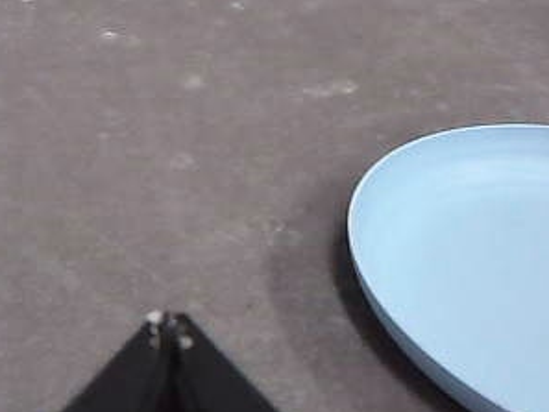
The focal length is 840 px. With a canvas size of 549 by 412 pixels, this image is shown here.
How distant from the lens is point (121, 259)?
13.03 inches

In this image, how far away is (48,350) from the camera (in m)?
0.285

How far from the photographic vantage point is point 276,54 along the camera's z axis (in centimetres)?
51.2

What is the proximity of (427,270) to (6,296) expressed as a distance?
0.163 meters

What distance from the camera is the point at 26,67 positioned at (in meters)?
0.464

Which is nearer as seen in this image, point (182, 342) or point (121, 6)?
point (182, 342)

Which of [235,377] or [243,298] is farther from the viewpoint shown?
[243,298]

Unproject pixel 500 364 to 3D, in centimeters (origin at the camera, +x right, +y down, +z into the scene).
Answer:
(7.6, 5.4, 30.4)

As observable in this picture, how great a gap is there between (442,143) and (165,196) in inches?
5.03

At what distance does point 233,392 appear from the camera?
0.103m

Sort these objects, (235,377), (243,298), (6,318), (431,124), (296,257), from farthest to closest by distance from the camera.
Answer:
(431,124)
(296,257)
(243,298)
(6,318)
(235,377)

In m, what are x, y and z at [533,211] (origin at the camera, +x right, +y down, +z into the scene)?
(0.111, 0.002, 0.384)

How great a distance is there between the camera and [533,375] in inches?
11.89

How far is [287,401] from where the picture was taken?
0.282m

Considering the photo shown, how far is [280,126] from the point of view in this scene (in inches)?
17.20

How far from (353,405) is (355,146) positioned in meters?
0.173

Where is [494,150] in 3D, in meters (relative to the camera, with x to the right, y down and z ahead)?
(0.100, -0.026, 0.401)

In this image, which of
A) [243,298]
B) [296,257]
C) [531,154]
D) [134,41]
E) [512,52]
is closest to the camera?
[243,298]

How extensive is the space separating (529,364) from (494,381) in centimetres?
1.7

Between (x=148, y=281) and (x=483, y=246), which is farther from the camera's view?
(x=483, y=246)

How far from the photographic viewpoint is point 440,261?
34.7 cm

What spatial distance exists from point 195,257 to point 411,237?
0.297 ft

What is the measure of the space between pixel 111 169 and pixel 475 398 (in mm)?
195
